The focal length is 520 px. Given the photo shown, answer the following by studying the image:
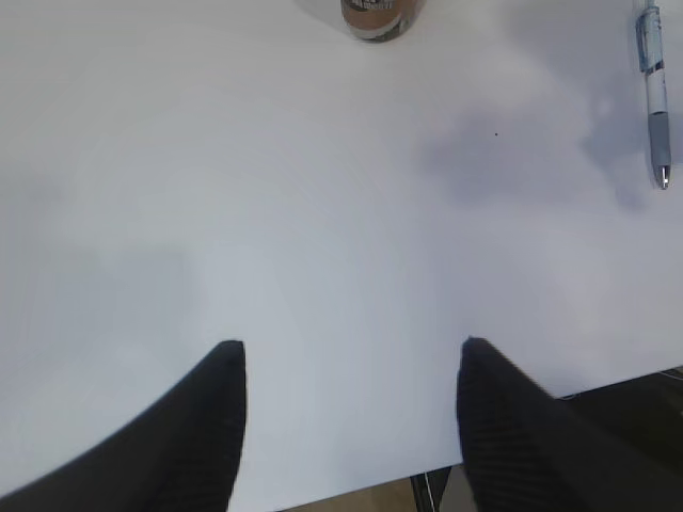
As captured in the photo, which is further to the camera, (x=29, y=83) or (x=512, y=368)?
(x=29, y=83)

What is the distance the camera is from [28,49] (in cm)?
42.7

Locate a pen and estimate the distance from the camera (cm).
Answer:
[655,96], 38.3 cm

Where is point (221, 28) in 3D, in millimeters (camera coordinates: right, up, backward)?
(-96, 167, -419)

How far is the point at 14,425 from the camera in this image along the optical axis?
383 millimetres

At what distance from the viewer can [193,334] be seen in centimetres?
38.4

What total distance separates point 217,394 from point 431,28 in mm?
380

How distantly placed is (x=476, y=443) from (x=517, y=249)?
0.293m

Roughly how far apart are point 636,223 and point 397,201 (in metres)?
0.170

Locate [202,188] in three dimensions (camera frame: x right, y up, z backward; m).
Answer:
(-0.107, 0.039, -0.401)

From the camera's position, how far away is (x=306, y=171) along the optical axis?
1.305 ft

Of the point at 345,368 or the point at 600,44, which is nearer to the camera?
the point at 345,368

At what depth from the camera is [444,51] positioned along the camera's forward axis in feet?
1.332

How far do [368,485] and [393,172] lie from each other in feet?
0.730

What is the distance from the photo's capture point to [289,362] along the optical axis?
1.238 feet

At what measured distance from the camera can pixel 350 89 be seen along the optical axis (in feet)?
1.331

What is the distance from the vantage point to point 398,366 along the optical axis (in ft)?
1.222

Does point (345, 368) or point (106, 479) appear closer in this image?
point (106, 479)
